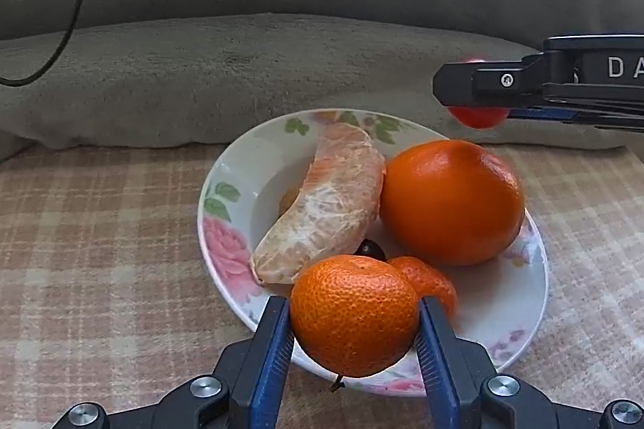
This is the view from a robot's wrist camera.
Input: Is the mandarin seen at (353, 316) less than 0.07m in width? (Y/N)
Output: Y.
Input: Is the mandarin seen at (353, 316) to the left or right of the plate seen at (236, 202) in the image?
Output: right
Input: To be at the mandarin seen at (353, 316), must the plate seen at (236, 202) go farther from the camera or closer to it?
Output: closer
